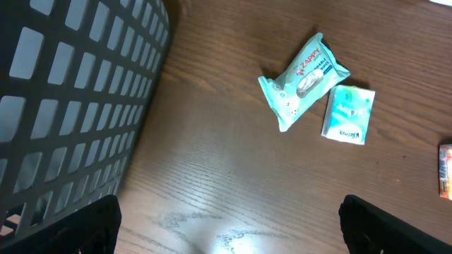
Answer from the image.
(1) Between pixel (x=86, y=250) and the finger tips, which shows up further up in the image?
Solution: the finger tips
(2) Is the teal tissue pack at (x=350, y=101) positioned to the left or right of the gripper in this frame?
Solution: right
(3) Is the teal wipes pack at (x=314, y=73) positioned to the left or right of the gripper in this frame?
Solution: right
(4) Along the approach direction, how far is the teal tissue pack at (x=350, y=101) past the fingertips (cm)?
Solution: about 21.7 centimeters
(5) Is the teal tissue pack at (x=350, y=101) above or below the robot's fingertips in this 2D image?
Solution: above
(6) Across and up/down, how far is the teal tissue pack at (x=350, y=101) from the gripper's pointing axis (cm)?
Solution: 16.3 centimeters to the right, 3.0 centimeters down
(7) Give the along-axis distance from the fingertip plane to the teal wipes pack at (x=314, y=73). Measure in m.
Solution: about 0.227 meters
